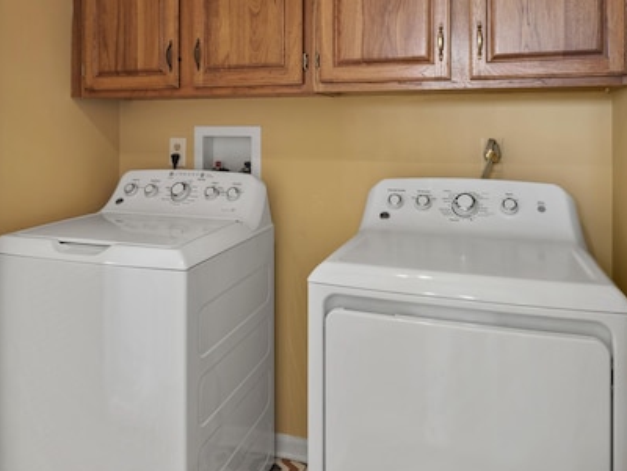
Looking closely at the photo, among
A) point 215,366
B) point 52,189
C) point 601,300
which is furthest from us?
point 52,189

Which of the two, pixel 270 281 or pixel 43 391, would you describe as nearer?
pixel 43 391

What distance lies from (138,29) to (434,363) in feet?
5.30

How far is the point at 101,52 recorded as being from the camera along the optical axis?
2291 millimetres

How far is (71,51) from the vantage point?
7.64 ft

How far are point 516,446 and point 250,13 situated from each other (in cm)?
160

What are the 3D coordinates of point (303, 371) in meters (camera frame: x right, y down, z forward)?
(-0.04, 0.56, 2.48)

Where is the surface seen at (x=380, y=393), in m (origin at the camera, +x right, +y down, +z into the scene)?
(0.16, 0.38, 1.46)

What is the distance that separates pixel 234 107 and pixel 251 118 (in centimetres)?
9

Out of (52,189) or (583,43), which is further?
(52,189)

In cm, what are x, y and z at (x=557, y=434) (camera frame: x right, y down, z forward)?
(54, 44, 133)

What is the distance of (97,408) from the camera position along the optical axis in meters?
1.67

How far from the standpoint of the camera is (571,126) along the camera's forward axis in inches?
83.2

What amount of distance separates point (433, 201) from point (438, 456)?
3.09ft

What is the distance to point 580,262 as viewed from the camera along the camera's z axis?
1599mm

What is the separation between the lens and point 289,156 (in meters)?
2.45

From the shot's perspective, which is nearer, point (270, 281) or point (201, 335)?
point (201, 335)

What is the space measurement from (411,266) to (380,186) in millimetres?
727

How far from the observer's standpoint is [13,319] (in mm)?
1747

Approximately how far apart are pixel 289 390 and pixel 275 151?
99cm

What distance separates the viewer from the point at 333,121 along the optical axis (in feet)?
7.84

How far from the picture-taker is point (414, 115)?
90.3 inches

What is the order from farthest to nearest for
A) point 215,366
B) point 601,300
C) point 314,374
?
point 215,366
point 314,374
point 601,300
